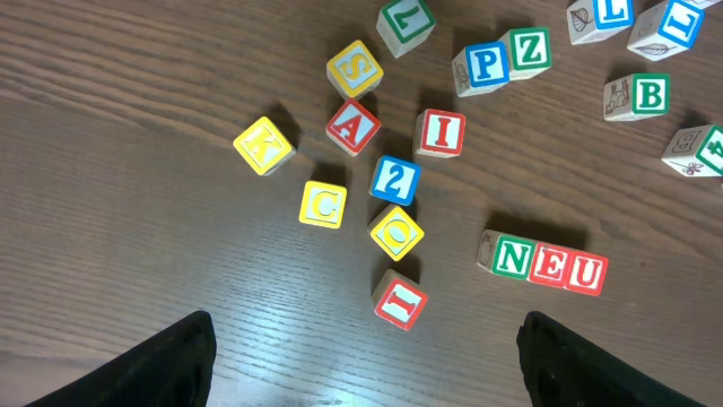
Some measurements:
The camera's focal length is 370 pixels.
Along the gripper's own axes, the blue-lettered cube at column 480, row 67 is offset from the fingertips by 0.08 meters right, 0.04 meters up and 0.21 meters forward.
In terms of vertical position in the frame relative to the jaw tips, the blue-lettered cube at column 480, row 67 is further up.
